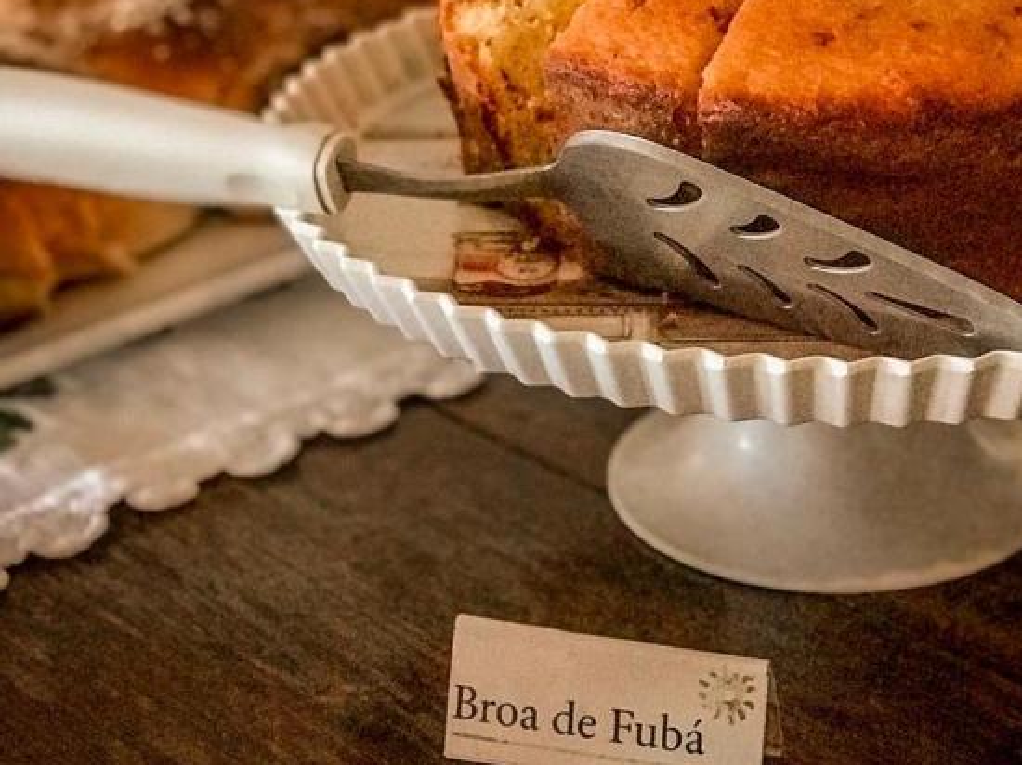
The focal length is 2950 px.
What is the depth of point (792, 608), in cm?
81.1
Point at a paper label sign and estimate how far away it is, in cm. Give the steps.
Position in the image: (604, 708)
Edges: (448, 682), (764, 734)
Apparent span = √((764 - 448)² + (734 - 682)²) = 320 px
Physical span ≈ 8.2 cm
Distance from the camera = focal length · physical span / apparent span = 2950 · 8.2 / 320 = 75.6 cm
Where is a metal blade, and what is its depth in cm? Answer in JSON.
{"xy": [777, 255], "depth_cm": 72.9}
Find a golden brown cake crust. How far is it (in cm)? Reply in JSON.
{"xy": [864, 32], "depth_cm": 75.9}
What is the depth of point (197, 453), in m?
0.887
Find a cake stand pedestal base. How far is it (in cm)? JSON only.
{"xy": [835, 498], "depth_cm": 83.2}
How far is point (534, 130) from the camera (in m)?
0.816
